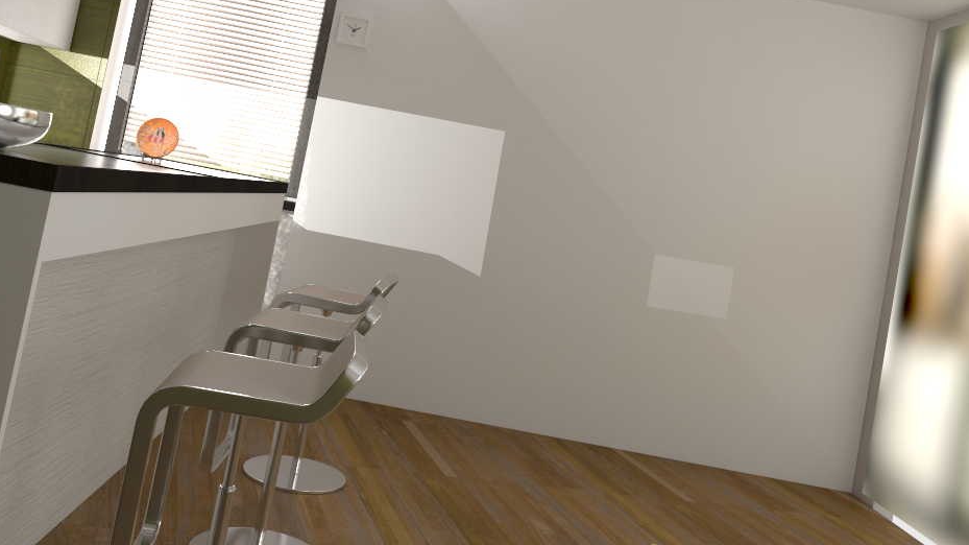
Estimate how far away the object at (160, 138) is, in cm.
408.1
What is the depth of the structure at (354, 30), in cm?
531.5
